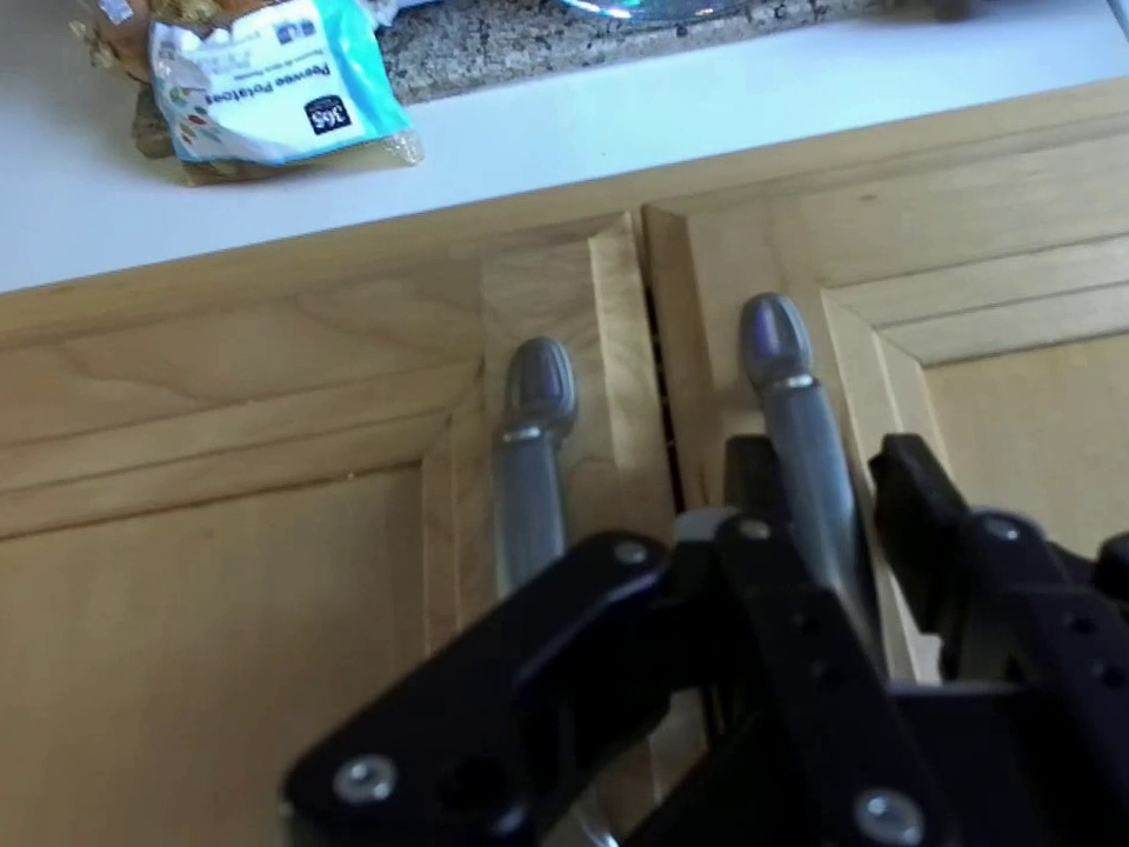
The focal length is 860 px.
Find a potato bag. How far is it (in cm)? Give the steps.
Pixel: (269, 88)
Endpoints: (158, 107), (383, 64)
Apparent size = √((383 - 158)² + (107 - 64)²) = 229 px
Actual size ≈ 16.0 cm
Depth = focal length × actual size / apparent size = 860 × 16.0 / 229 = 60.1 cm
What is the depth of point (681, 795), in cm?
8.2
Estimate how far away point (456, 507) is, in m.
0.189
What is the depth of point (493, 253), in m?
0.215
